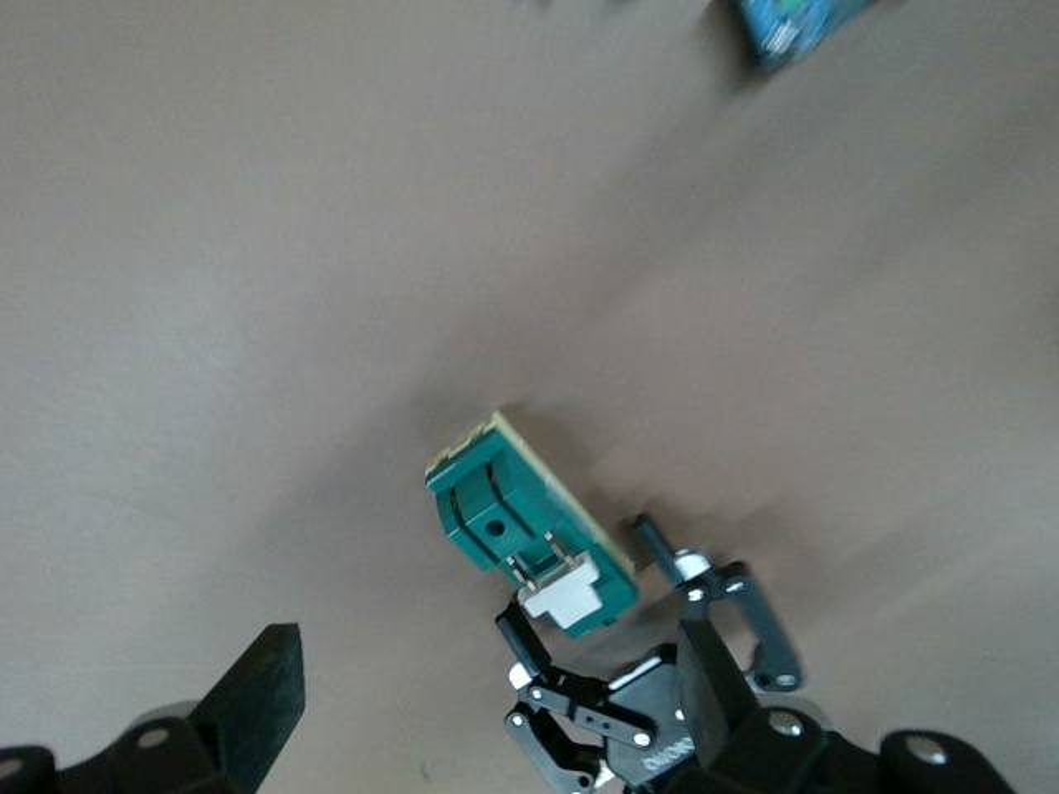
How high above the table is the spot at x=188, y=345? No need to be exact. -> 0 mm
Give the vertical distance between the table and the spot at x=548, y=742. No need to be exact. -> 55 mm
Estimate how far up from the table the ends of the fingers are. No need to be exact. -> 158 mm
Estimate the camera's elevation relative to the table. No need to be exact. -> 286 mm
